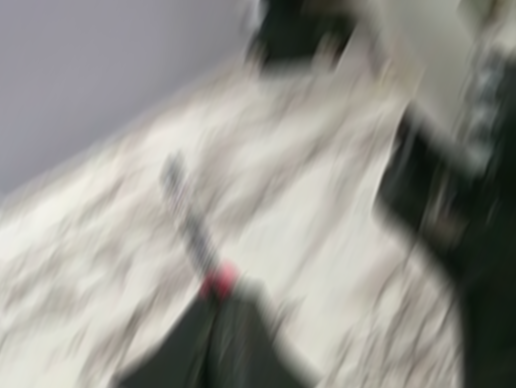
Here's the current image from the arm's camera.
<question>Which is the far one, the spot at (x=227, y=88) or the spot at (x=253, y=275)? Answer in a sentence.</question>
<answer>For the spot at (x=227, y=88) versus the spot at (x=253, y=275), the deeper object is the spot at (x=227, y=88).</answer>
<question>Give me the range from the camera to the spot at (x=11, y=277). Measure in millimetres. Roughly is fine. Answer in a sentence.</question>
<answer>The distance between the camera and the spot at (x=11, y=277) comes out to 566 millimetres.</answer>
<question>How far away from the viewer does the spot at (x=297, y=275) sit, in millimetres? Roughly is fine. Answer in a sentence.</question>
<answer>Relative to the camera, the spot at (x=297, y=275) sits at a depth of 457 millimetres.</answer>
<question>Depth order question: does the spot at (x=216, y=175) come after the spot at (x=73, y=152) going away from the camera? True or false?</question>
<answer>false</answer>
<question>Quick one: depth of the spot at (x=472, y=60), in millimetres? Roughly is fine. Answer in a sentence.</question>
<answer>Seen from the camera, the spot at (x=472, y=60) lies at a depth of 213 millimetres.</answer>
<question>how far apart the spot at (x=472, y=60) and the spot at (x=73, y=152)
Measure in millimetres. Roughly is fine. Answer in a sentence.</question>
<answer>The real-world distance between the spot at (x=472, y=60) and the spot at (x=73, y=152) is approximately 565 millimetres.</answer>
